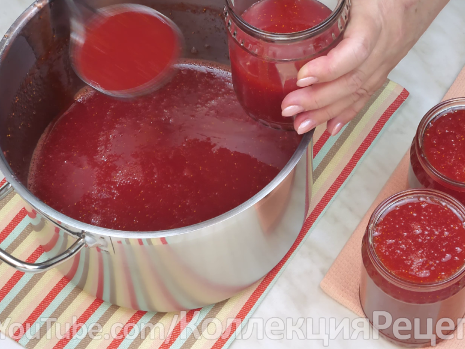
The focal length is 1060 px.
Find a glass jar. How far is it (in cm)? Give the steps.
Location: (414, 295)
Edges: (405, 345), (425, 189)
Size in the image = sqrt((425 - 405)**2 + (345 - 189)**2) = 157 px
True size ~ 11.1 cm
Depth = focal length * true size / size in the image = 1060 * 11.1 / 157 = 74.9 cm
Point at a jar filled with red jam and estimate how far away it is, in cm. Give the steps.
Location: (417, 265)
Edges: (405, 345), (428, 190)
Size in the image = sqrt((428 - 405)**2 + (345 - 190)**2) = 157 px
True size ~ 10.8 cm
Depth = focal length * true size / size in the image = 1060 * 10.8 / 157 = 72.9 cm
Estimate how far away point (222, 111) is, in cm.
85.4
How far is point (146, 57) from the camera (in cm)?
80.1
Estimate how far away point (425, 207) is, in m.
0.742
